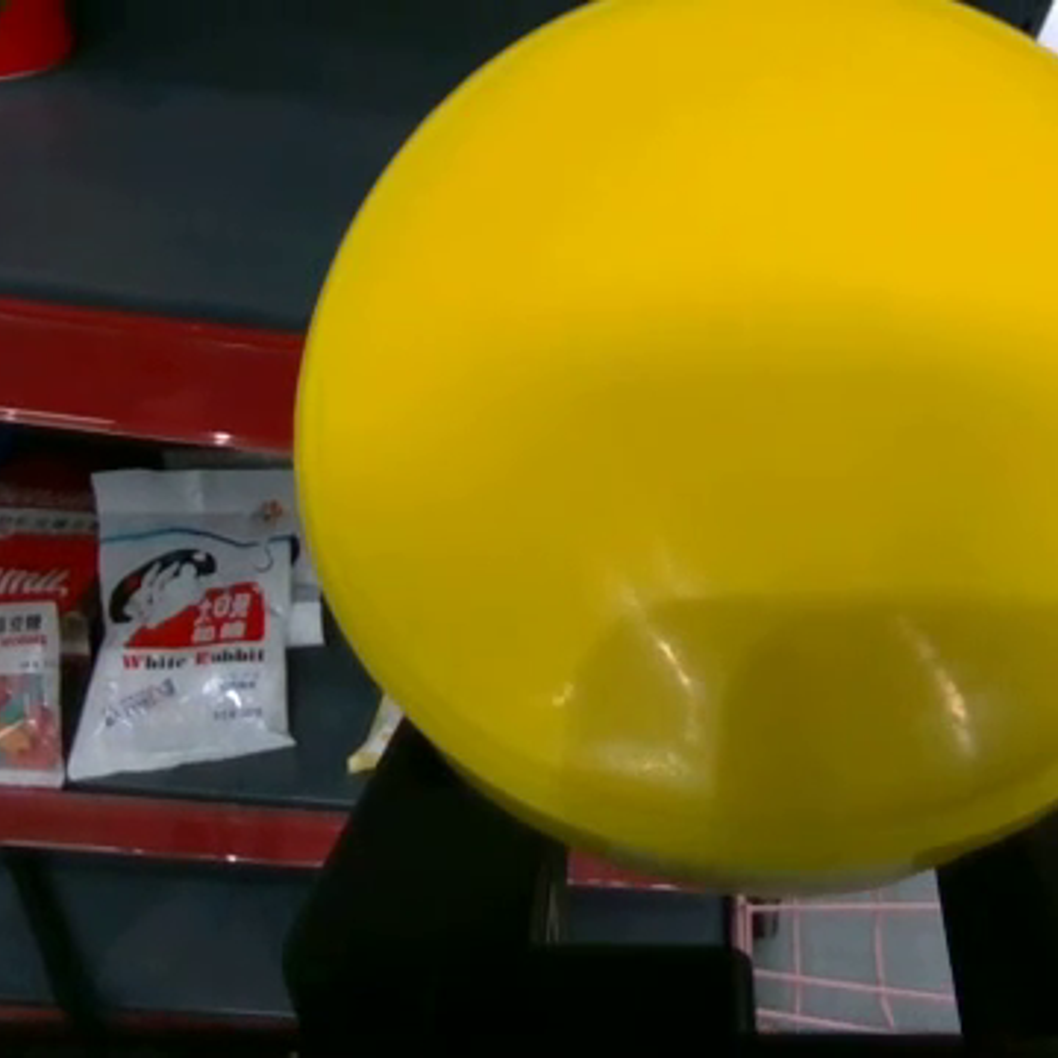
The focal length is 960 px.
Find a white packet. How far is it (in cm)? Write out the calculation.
Pixel: (183, 703)
Opposite edges: (180, 474), (180, 762)
Apparent size = 762 - 474 = 288 px
True size ≈ 20.9 cm
Distance from the camera = focal length × true size / apparent size = 960 × 20.9 / 288 = 69.7 cm
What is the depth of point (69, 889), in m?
0.956
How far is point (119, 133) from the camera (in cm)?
36.6
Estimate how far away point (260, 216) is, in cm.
34.5
